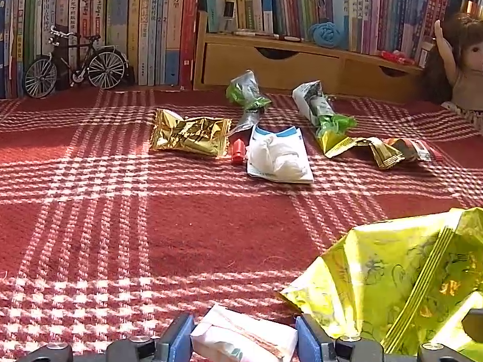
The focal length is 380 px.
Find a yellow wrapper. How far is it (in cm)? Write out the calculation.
Location: (200, 135)
Opposite edges: (153, 128), (226, 139)
Size in the image = √((226 − 153)² + (139 − 128)²) = 74 px
True size ≈ 7.2 cm
Depth = focal length × true size / size in the image = 380 × 7.2 / 74 = 37.0 cm
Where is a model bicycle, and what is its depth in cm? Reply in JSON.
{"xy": [104, 66], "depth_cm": 53.0}
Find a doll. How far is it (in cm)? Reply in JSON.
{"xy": [469, 76], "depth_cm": 56.4}
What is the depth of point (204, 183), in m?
0.315
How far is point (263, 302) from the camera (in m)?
0.220
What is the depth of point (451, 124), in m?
0.552
